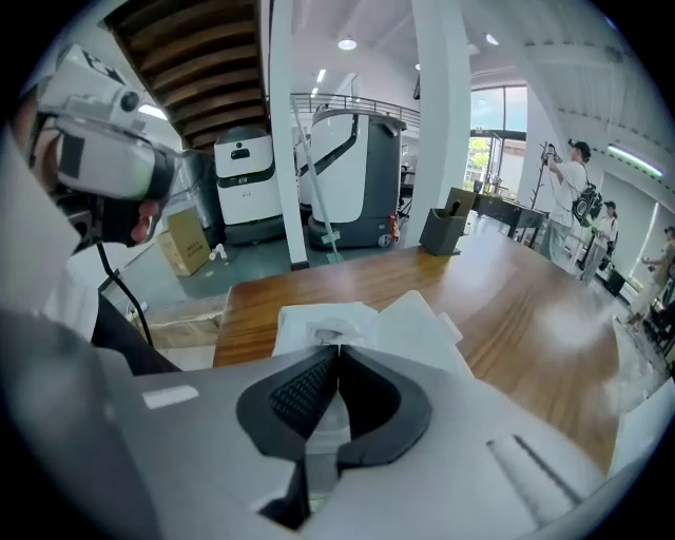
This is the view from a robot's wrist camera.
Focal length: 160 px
Q: Could you tell me how far apart the spot at column 421, row 322 and pixel column 258, row 147 really are? In mm, please. Return JSON.
A: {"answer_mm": 1629}
Q: From where this photo was taken, how far away is the spot at column 421, row 322? In mm, please. Return JSON.
A: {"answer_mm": 184}
Q: Distance of pixel column 403, row 291 from the lens? In mm, please. Return JSON.
A: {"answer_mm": 262}
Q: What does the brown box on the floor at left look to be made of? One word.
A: Cardboard
Q: Pixel column 396, row 292 is it farther from camera than pixel column 258, row 147? Return JSON.
A: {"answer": false}
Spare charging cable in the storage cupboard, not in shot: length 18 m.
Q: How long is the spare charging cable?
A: The spare charging cable is 18 m long.
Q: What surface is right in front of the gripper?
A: A brown wooden tabletop.
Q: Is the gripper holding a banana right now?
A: No, no banana there.
